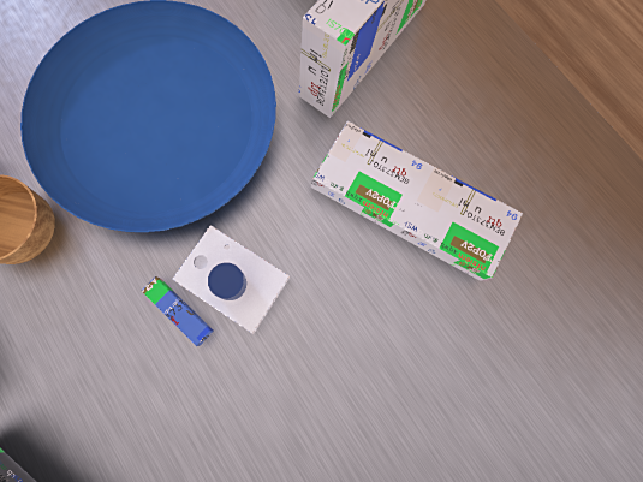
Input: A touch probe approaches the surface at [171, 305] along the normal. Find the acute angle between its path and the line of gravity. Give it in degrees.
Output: 0 deg
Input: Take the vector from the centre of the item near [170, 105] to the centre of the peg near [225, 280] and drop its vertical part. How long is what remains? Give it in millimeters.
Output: 156 mm
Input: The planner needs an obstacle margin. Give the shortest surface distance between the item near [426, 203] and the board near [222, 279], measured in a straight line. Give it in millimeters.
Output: 72 mm
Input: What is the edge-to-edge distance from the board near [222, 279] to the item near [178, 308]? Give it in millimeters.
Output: 7 mm
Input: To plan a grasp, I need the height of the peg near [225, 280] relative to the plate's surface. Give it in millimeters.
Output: 24 mm
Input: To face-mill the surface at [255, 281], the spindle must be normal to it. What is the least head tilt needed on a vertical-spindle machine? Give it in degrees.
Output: 0 deg
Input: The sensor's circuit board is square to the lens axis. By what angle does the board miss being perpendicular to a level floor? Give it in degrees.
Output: 78 deg
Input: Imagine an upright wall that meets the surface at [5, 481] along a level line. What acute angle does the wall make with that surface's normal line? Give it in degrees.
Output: 69 deg
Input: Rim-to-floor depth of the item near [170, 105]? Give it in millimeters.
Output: 20 mm
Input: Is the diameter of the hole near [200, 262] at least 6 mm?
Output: yes
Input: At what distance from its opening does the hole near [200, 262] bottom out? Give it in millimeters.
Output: 4 mm
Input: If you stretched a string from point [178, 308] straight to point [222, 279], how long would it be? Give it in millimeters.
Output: 48 mm
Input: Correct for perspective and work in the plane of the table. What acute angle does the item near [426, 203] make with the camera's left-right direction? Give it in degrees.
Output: 29 deg
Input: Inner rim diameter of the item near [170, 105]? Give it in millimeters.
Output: 202 mm
